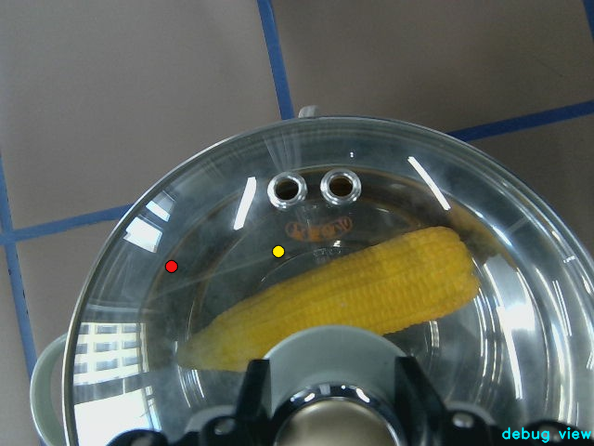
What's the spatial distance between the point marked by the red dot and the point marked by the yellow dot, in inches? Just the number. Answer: 2.7
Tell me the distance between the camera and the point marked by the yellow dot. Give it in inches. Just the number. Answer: 10.5
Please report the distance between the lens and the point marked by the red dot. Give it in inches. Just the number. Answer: 8.7
